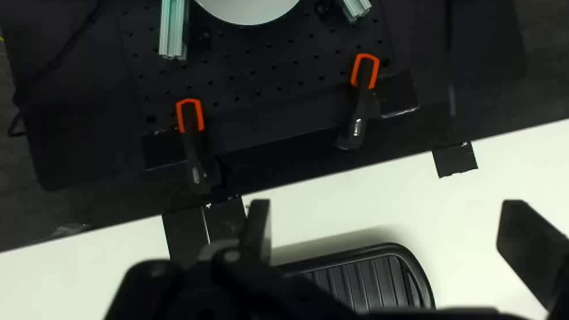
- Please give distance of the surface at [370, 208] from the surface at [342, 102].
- about 13 cm
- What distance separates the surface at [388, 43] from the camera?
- about 50 cm
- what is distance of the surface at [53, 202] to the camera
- about 143 cm
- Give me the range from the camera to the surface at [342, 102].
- about 50 cm
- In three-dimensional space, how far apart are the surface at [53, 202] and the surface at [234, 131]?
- about 117 cm
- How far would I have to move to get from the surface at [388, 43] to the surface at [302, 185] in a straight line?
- about 20 cm
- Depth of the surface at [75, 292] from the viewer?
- about 53 cm
